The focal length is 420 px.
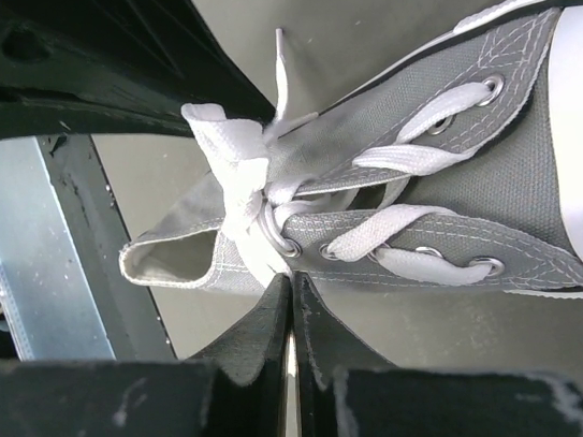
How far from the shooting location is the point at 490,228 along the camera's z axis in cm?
11.0

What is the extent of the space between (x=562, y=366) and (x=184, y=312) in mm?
265

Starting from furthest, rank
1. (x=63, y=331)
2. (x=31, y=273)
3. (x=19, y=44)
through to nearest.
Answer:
(x=31, y=273) → (x=63, y=331) → (x=19, y=44)

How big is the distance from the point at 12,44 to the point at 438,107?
109 mm

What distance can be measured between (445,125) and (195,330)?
267 millimetres

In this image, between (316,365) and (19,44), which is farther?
(19,44)

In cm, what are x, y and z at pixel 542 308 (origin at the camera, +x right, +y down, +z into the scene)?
(9.3, 3.4, 15.2)

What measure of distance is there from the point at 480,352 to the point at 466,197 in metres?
0.087

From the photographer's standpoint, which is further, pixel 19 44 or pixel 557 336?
pixel 557 336

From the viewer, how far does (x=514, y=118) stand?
109mm

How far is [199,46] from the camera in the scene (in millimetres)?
131

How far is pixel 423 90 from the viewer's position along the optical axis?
13.4 centimetres

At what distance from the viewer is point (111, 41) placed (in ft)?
0.356

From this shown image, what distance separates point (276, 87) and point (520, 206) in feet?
0.487

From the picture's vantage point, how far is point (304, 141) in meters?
0.175

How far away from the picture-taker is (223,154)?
0.441 feet

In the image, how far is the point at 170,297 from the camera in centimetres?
35.0

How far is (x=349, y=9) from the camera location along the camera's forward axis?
18.5 centimetres

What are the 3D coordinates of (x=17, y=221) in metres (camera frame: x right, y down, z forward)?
(-0.386, 0.005, 0.598)

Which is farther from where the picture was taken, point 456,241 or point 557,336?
point 557,336

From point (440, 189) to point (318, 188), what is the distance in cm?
3.9

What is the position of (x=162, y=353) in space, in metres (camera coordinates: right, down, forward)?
(-0.115, 0.121, 0.375)

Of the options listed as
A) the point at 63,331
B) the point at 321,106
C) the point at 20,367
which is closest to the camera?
the point at 20,367
